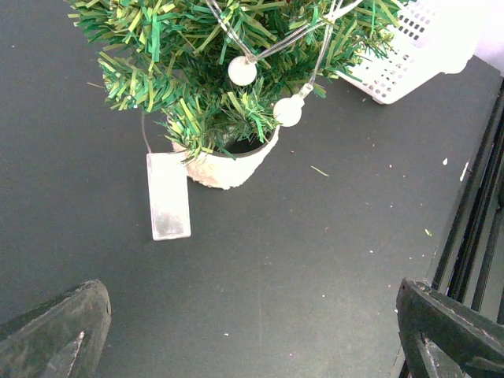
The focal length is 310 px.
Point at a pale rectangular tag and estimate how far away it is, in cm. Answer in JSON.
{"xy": [168, 196], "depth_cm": 28.0}
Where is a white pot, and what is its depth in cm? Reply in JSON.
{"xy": [214, 169], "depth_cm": 28.2}
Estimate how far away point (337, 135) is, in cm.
40.3
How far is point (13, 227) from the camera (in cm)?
25.9
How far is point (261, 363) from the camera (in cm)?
25.4
